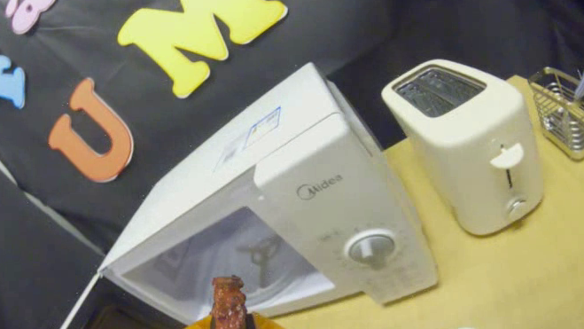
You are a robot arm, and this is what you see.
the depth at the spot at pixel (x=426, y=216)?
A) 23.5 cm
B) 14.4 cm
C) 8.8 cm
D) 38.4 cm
D
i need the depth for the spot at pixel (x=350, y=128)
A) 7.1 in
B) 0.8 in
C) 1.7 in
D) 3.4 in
A
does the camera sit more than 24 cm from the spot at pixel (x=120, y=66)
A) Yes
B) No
A
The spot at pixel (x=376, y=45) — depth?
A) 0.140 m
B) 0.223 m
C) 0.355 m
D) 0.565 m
D
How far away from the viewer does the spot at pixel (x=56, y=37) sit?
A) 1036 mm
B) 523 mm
B
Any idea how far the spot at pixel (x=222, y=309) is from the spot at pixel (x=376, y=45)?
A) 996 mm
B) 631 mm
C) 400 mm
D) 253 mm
B
